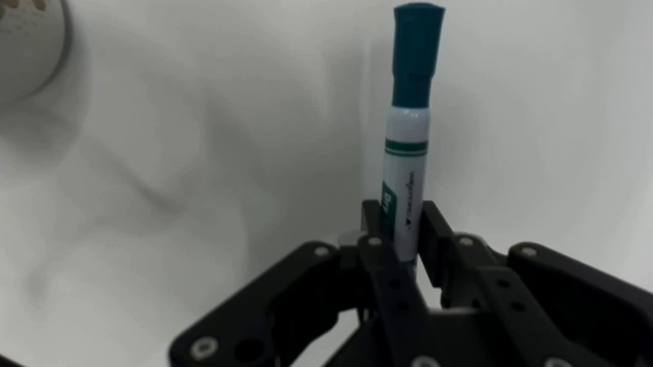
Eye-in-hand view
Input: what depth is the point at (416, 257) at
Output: Estimated at 162 millimetres.
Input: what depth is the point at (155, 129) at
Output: Estimated at 187 millimetres.
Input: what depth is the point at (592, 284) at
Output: Estimated at 104 millimetres.
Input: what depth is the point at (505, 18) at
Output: Estimated at 182 millimetres.
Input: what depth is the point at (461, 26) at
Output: Estimated at 182 millimetres.
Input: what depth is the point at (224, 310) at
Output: Estimated at 93 millimetres.
